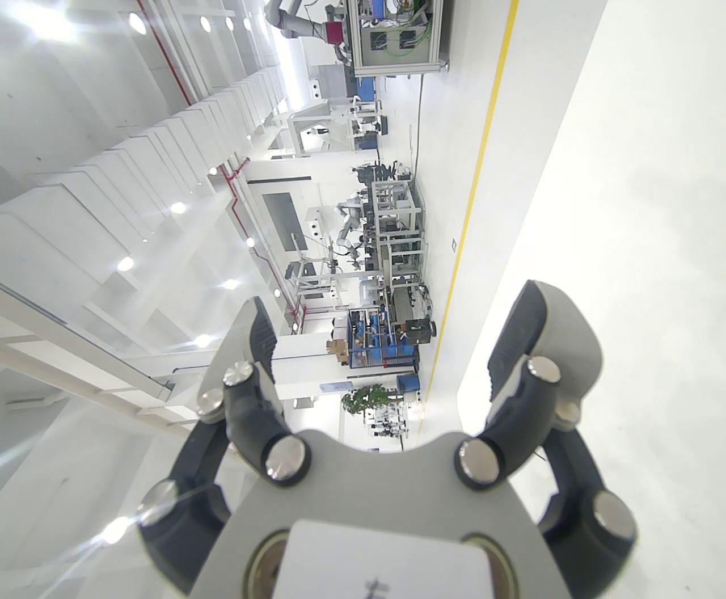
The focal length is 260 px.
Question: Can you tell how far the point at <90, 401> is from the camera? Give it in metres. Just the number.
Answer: 3.0

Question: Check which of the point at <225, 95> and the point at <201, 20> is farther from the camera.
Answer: point at <225, 95>

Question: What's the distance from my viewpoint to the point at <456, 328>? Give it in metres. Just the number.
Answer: 2.9

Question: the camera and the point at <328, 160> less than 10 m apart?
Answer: yes

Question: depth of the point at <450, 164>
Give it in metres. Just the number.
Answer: 2.6

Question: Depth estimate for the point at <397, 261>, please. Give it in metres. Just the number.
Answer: 4.6

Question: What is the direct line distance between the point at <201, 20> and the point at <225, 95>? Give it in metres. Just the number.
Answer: 0.5

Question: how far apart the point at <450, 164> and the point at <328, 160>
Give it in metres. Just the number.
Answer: 4.1

